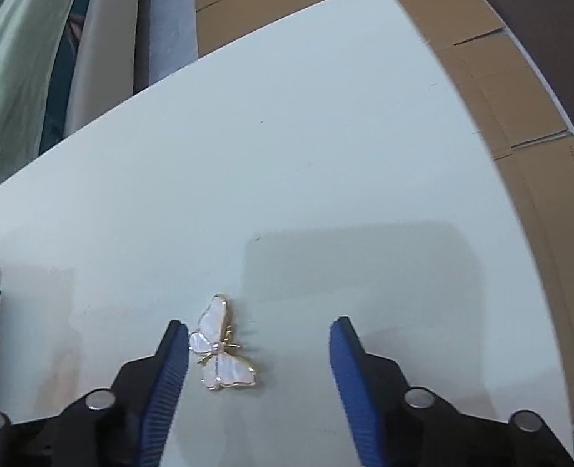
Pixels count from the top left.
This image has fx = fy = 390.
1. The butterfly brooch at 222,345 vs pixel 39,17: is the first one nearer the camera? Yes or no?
yes
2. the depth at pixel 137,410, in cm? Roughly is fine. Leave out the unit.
7
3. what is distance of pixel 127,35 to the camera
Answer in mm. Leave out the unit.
810
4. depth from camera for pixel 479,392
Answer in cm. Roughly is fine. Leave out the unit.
12
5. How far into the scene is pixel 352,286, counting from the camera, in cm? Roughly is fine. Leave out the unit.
15
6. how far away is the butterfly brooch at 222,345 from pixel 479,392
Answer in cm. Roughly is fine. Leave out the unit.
10
